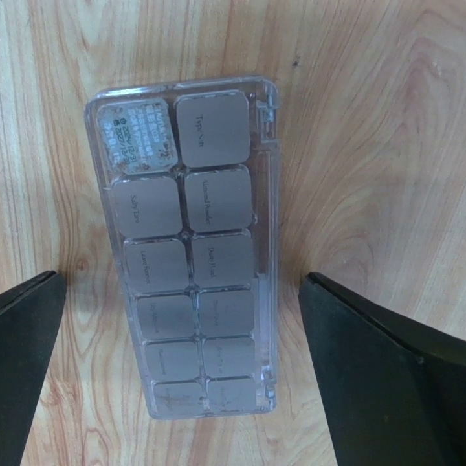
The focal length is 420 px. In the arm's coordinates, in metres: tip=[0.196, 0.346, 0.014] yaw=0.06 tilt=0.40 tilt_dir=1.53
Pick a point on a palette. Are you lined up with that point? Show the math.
Palette: pixel (181, 134)
Spot straight below the gripper: (175, 279)
Gap right in the picture ≈ 0.001 m
Gap up in the picture ≈ 0.055 m
Picture right, in the arm's axes = (cos(yaw), sin(yaw)) = (cos(0.06), sin(0.06)) = (0.998, 0.060)
Picture up, in the arm's axes = (-sin(yaw), cos(yaw)) = (-0.060, 0.998)
Move = gap right · picture right + gap up · picture up = 0.001 · (0.998, 0.060) + 0.055 · (-0.060, 0.998) = (-0.002, 0.055) m
New position = tip + move = (0.196, 0.346) + (-0.002, 0.055) = (0.194, 0.401) m
Distance to move = √((-0.002)² + 0.055²) = 0.055 m
Lined up (within 0.02 m)? 0.055 ≥ 0.02, so no
